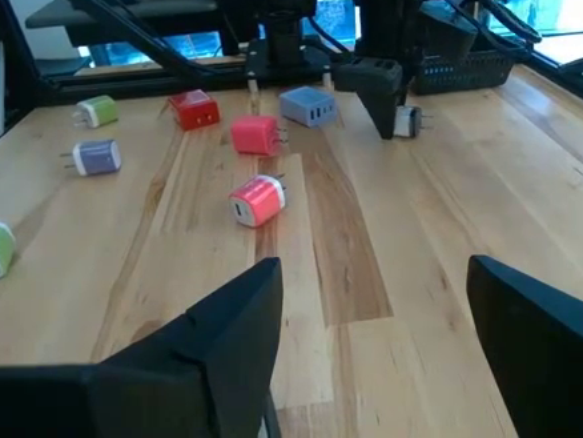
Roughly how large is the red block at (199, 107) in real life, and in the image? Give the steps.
True size ≈ 4.9 cm
Edge pixels: (174, 114), (216, 104)
Size in pixels = √((216 - 174)² + (114 - 104)²) = 43 px
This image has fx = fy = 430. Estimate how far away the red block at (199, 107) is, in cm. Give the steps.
Distance = focal length × true size / size in pixels = 430 × 4.9 / 43 = 49.0 cm
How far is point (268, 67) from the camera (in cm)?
63.0
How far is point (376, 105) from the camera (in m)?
0.445
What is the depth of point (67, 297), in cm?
29.6
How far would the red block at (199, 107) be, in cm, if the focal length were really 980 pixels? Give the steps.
Distance = focal length × true size / size in pixels = 980 × 4.9 / 43 = 111.7 cm
